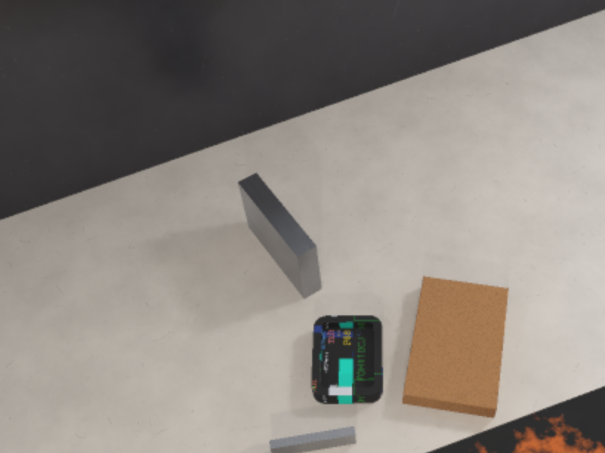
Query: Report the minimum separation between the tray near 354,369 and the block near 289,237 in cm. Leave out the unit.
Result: 4.0
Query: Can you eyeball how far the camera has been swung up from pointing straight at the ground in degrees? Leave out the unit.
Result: 37
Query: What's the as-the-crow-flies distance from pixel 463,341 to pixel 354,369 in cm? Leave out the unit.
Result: 11.5
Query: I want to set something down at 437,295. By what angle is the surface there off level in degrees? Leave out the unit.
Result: 0
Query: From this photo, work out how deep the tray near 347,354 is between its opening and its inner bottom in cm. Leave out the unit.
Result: 1.2
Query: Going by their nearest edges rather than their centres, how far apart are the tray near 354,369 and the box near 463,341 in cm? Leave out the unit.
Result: 2.1
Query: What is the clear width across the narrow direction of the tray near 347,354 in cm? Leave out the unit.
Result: 5.4
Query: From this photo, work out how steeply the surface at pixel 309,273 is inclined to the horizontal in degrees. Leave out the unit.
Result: 90
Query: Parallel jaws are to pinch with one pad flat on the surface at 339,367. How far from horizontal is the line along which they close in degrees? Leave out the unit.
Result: 90
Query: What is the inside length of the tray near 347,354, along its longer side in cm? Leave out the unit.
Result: 7.4
